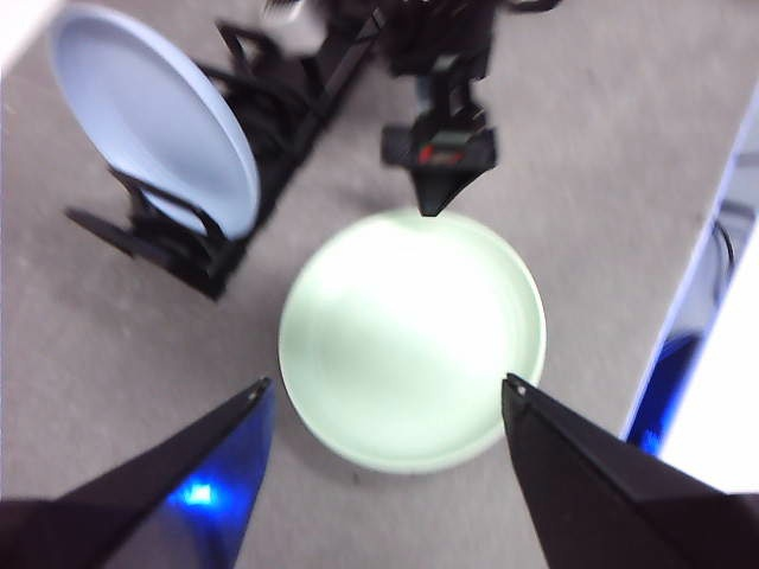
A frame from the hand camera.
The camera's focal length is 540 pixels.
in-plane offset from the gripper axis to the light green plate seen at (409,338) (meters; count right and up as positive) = [0.017, -0.115]
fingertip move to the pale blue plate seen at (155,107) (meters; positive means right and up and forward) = [-0.187, 0.054, 0.343]
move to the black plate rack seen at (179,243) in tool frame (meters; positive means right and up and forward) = [-0.186, -0.062, 0.350]
